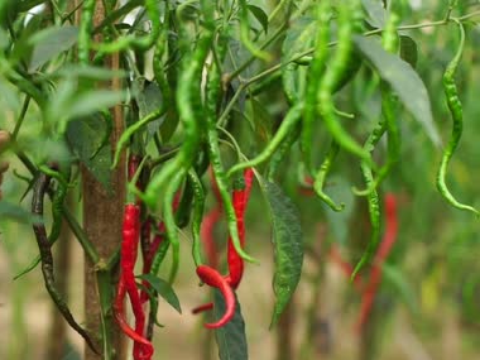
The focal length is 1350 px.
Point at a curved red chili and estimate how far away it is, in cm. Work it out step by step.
Location: (240, 228)
Endpoints: (233, 287), (246, 169)
Apparent size = sqrt((246 - 233)**2 + (287 - 169)**2) = 119 px
Actual size ~ 9.2 cm
Depth = focal length * actual size / apparent size = 1350 * 9.2 / 119 = 104.4 cm
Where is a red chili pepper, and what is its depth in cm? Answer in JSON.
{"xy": [133, 289], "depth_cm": 103.8}
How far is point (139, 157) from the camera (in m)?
1.080
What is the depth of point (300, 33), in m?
1.017
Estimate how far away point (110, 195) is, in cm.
112.3
